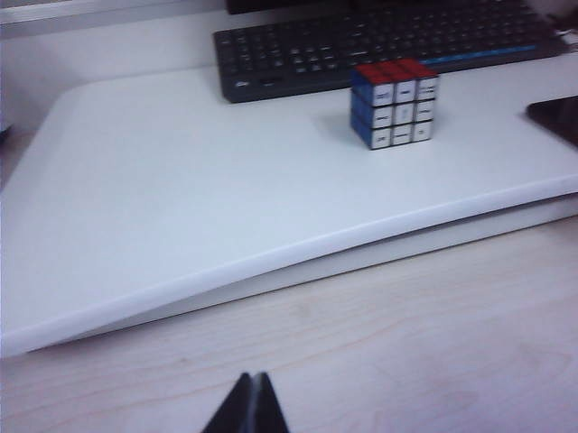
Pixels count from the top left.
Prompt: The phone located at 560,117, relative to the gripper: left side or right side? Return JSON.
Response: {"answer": "right"}

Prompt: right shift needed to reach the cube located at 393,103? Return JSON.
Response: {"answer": true}

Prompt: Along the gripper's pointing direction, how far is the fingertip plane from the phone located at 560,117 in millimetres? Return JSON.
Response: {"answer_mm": 292}

